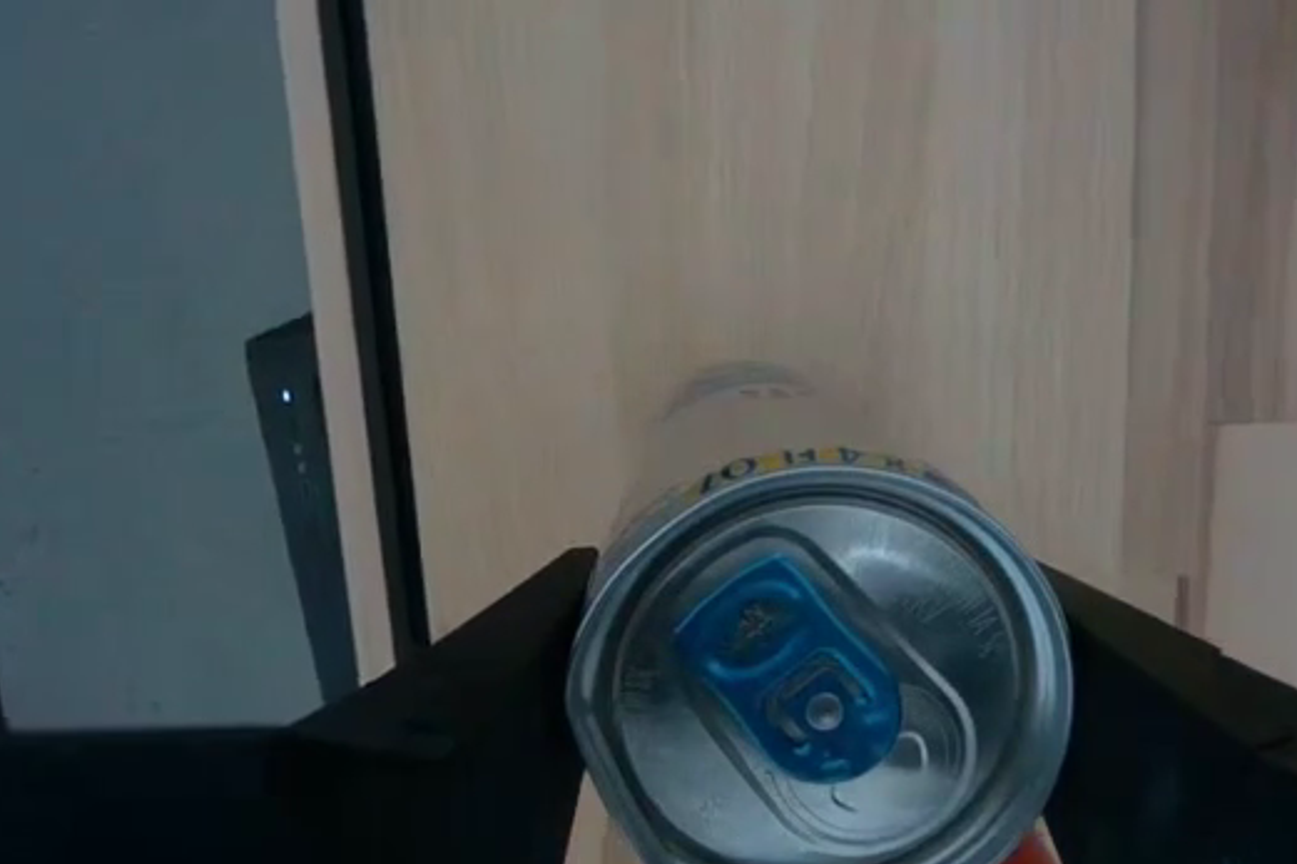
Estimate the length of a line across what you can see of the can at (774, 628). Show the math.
Real size ≈ 4.9 cm
Opposite edges: (581, 626), (1064, 633)
Apparent size = √((1064 - 581)² + (633 - 626)²) = 483 px
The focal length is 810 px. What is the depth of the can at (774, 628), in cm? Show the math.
Distance = focal length × real size / apparent size = 810 × 4.9 / 483 = 8.2 cm
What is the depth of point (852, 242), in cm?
21.0
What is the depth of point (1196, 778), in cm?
6.6
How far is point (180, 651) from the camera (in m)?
1.138
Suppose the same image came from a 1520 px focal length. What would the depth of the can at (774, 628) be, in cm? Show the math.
Distance = focal length × real size / apparent size = 1520 × 4.9 / 483 = 15.4 cm
